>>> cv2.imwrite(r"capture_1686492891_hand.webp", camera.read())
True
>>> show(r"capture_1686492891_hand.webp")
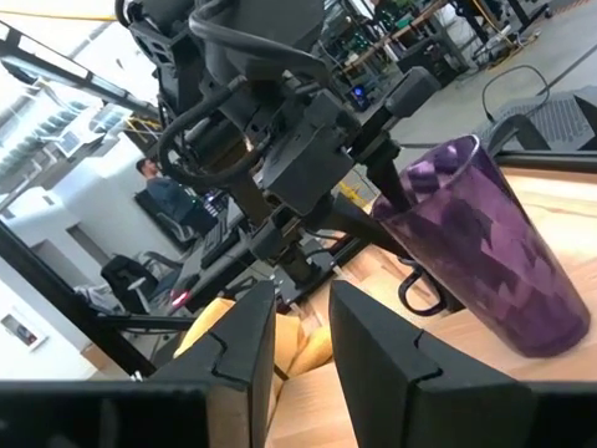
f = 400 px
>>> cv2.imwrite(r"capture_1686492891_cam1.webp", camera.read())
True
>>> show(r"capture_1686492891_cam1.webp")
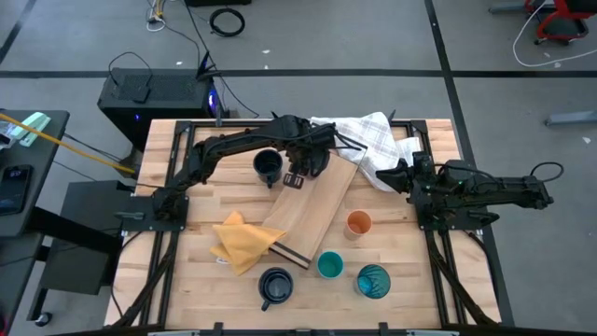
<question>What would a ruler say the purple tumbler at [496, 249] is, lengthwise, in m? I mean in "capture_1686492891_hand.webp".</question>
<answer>close to 0.180 meters</answer>
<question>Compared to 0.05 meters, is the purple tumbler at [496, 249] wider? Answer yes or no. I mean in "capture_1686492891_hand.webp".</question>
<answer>yes</answer>
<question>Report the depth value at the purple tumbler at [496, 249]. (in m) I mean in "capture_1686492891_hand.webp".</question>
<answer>Maybe 0.270 meters.</answer>
